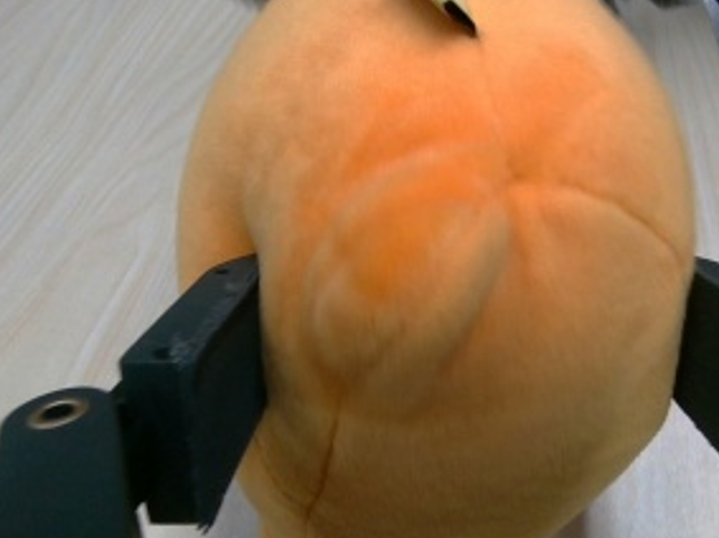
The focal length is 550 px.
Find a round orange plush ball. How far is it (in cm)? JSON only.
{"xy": [443, 171], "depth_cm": 7.2}
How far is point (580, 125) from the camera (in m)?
0.075
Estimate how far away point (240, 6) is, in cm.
32.4
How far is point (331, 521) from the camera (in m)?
0.082
